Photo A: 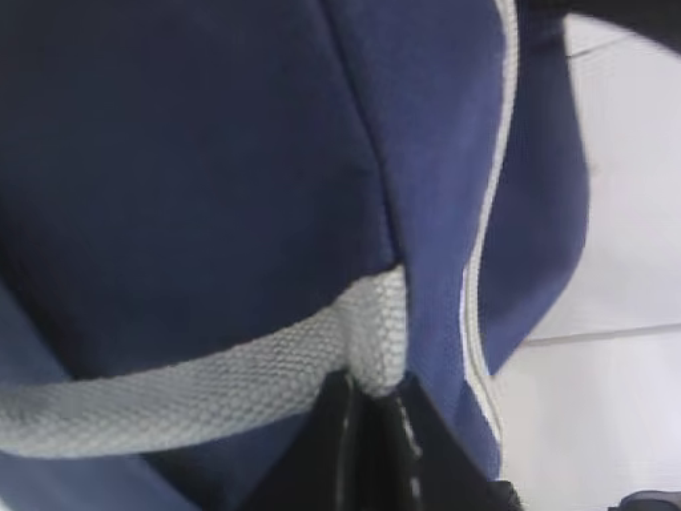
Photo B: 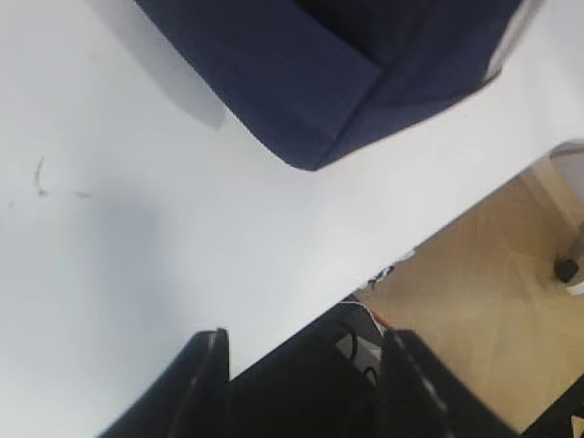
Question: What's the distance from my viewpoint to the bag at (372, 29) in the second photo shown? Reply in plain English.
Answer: Seen from the camera, the bag at (372, 29) in the second photo shown lies at a depth of 21.4cm.

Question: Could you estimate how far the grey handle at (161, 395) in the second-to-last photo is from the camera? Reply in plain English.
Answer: The distance between the lens and the grey handle at (161, 395) in the second-to-last photo is 11.5cm.

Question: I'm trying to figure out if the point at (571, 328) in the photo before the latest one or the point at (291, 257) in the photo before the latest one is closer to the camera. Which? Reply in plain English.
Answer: Of the point at (571, 328) in the photo before the latest one and the point at (291, 257) in the photo before the latest one, the one in front from the camera's view is the point at (291, 257) in the photo before the latest one.

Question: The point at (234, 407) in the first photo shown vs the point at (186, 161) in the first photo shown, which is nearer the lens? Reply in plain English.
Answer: Between the point at (234, 407) in the first photo shown and the point at (186, 161) in the first photo shown, the one closer to the camera is the point at (234, 407) in the first photo shown.

